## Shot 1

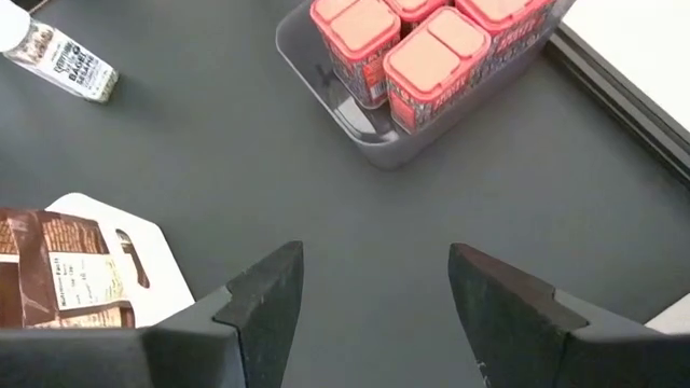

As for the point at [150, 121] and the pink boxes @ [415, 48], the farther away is the point at [150, 121].
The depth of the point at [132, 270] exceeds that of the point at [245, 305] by 7.9 inches.
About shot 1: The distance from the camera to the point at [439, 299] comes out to 11.0 inches.
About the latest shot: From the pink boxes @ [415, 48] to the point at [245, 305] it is 8.7 inches.
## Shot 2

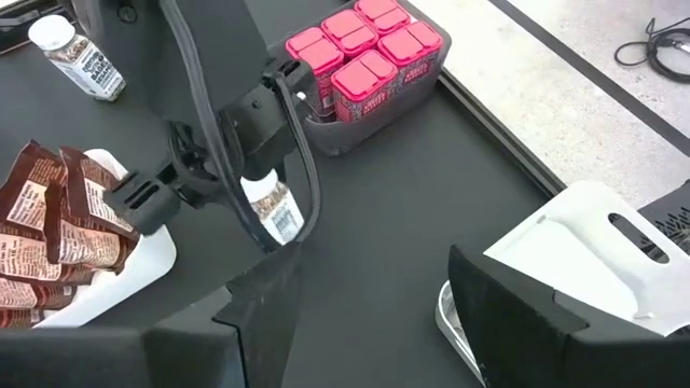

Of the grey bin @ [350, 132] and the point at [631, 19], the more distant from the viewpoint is the point at [631, 19].
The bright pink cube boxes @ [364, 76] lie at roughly 14.8 inches from the camera.
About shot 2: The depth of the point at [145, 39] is 5.3 inches.
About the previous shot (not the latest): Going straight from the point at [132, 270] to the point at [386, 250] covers 7.9 inches.
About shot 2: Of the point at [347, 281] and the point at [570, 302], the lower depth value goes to the point at [570, 302].
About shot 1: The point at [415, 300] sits 11.1 inches from the camera.
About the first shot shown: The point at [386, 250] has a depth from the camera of 11.7 inches.
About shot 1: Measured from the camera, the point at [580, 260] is 10.4 inches away.
